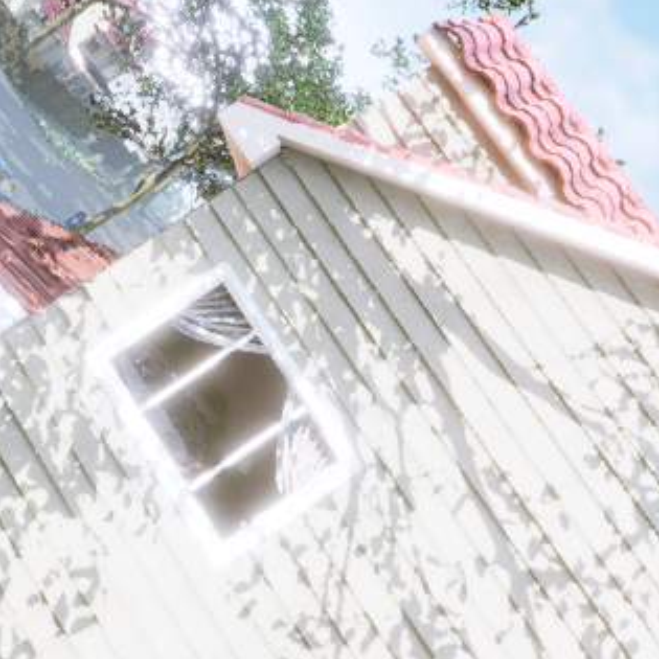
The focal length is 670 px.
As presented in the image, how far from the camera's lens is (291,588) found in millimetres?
5612

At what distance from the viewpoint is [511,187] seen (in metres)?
5.52

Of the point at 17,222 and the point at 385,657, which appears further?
the point at 17,222

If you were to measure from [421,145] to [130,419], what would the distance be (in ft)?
11.5

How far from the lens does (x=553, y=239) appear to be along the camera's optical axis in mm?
5643

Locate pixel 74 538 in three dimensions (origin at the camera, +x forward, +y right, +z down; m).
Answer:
(5.51, -2.03, 1.60)

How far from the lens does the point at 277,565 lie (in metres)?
5.60

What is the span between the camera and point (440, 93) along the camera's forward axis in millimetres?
6082

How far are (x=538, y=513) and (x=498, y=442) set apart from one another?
0.62m

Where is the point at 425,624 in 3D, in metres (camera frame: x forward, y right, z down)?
(5.67, 0.73, 2.22)

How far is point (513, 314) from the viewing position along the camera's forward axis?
5.68 m

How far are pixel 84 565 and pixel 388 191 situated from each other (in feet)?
12.7

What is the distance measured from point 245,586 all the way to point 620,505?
9.97 ft

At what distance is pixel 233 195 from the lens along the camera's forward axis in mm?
5547

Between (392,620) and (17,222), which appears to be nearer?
(392,620)

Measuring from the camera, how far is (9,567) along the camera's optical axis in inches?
216

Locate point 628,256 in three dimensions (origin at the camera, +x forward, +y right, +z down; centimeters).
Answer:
(545, 238, -63)

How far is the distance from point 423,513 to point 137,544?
2277 mm

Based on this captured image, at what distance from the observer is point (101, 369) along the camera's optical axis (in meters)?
5.50

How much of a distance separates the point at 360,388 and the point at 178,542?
1.88m

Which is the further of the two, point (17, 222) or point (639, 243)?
point (17, 222)
